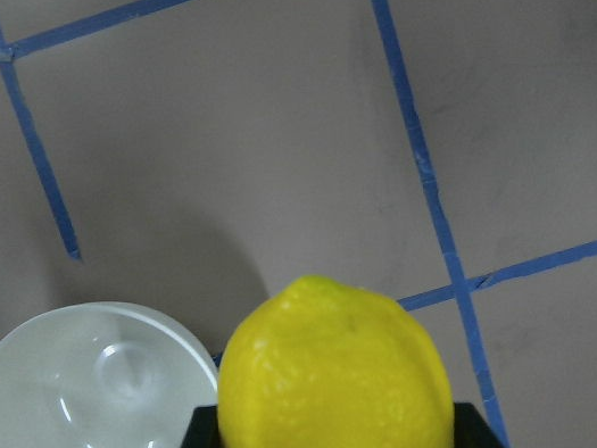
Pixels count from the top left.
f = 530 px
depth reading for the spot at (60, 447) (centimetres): 35.2
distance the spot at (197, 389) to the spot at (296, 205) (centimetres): 14.8
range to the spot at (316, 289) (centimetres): 13.3
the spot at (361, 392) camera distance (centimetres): 12.4
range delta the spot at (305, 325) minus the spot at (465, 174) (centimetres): -22.3
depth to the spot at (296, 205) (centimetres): 35.5
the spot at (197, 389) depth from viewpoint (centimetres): 37.1
